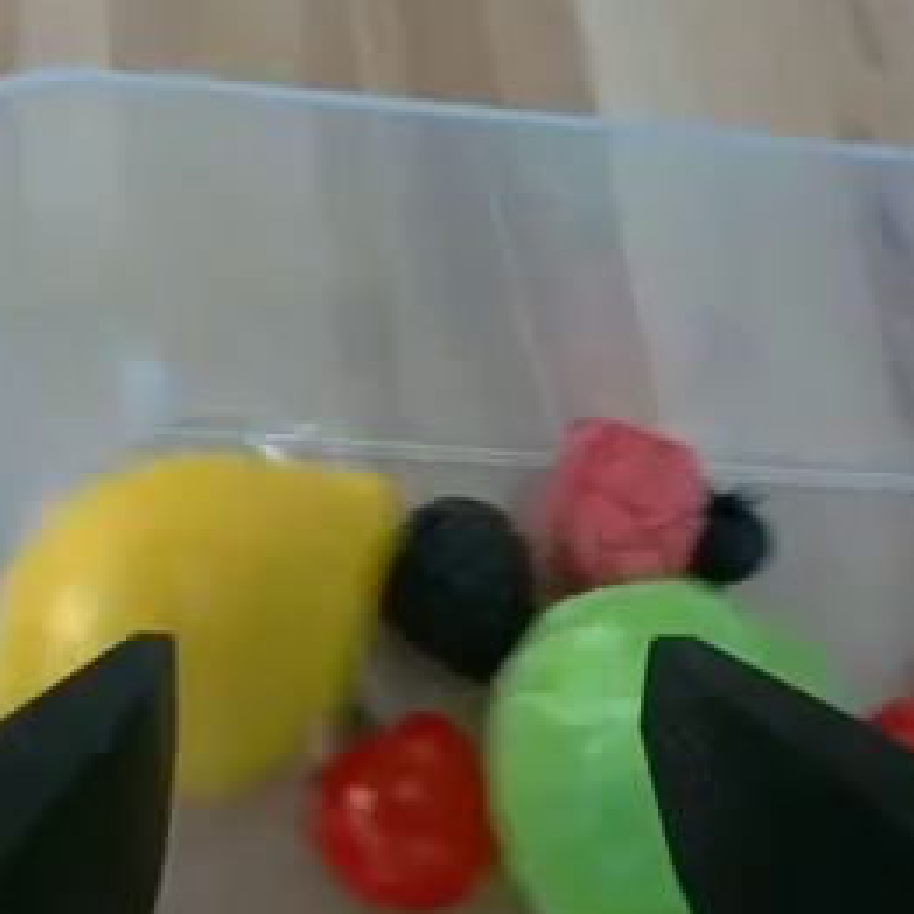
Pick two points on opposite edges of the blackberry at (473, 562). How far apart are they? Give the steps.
Physical span ≈ 2.2 cm
Endpoints: (417, 648), (504, 517)
Span in the image = √((504 - 417)² + (648 - 517)²) = 157 px
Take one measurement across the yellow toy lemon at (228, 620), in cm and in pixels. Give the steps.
Physical span ≈ 4.2 cm
Endpoints: (16, 559), (356, 657)
Span in the image = √((356 - 16)² + (657 - 559)²) = 354 px
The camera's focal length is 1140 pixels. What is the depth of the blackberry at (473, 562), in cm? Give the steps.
Depth = focal length · physical span / span in the image = 1140 · 2.2 / 157 = 16.0 cm
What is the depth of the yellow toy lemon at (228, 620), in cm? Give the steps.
Depth = focal length · physical span / span in the image = 1140 · 4.2 / 354 = 13.5 cm
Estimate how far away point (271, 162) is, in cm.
19.2
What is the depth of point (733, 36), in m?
0.209
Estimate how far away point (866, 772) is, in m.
0.077
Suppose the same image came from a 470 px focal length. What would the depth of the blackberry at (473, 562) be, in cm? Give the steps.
Depth = focal length · physical span / span in the image = 470 · 2.2 / 157 = 6.6 cm
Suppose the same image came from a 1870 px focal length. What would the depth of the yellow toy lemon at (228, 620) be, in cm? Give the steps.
Depth = focal length · physical span / span in the image = 1870 · 4.2 / 354 = 22.2 cm
